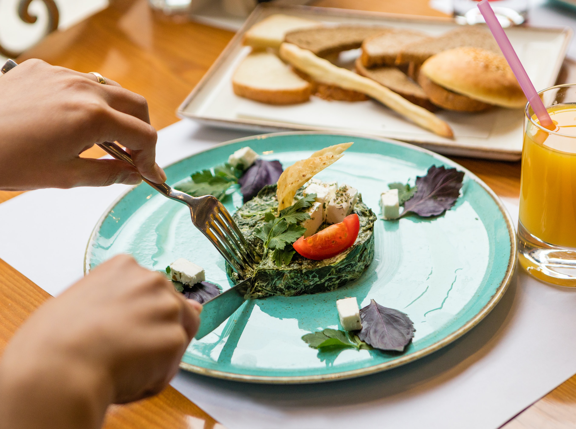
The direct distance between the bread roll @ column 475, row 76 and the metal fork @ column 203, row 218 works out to 28.0 centimeters.
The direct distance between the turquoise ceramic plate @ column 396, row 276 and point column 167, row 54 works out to 43.0 centimeters.
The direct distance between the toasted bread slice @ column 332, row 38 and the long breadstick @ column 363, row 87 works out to 11.0 centimeters.
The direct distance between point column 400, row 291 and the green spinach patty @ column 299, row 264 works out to 6.5 centimeters.
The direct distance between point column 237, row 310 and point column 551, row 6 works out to 58.3 centimeters.
